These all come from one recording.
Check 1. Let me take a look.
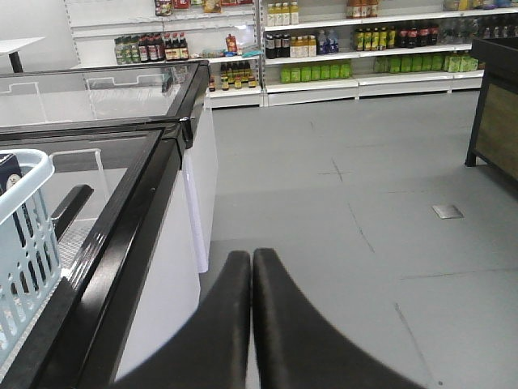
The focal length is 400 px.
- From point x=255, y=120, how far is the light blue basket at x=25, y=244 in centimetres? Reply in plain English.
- About 322 centimeters apart.
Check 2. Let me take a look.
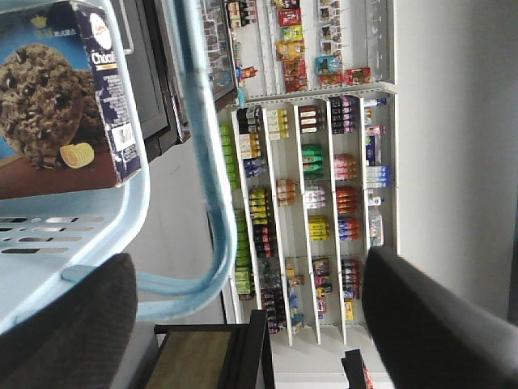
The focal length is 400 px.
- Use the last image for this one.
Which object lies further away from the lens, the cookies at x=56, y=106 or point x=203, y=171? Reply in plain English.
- The farther one is the cookies at x=56, y=106.
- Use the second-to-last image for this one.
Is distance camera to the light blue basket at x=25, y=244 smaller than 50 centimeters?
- Yes.
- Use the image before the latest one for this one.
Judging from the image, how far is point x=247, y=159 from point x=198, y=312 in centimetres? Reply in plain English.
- ~274 centimeters
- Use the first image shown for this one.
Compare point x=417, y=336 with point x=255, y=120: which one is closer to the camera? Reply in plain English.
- Point x=417, y=336 is closest.
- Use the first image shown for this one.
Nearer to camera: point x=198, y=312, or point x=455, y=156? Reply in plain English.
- Looks like point x=198, y=312.
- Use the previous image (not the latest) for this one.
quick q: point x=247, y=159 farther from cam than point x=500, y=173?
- Yes.
